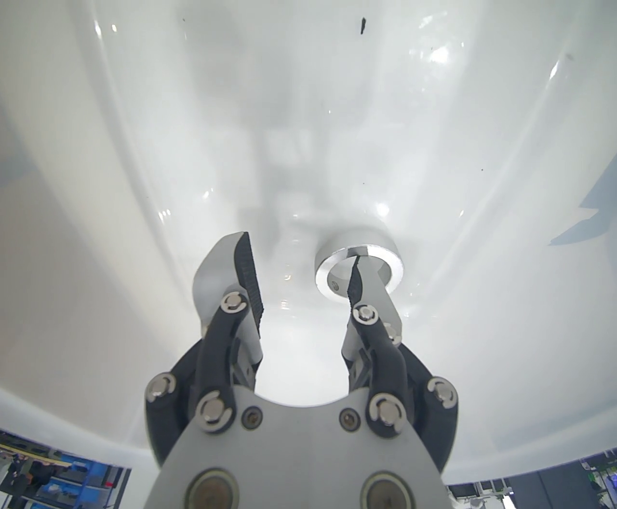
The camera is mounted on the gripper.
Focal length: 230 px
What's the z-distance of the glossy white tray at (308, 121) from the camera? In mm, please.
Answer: roughly 92 mm
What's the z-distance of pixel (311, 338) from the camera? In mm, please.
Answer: roughly 206 mm
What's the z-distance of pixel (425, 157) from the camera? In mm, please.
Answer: roughly 101 mm
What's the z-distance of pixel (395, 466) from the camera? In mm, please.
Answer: roughly 50 mm
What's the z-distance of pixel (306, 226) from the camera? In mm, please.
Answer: roughly 126 mm
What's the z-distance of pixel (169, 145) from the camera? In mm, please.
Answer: roughly 99 mm
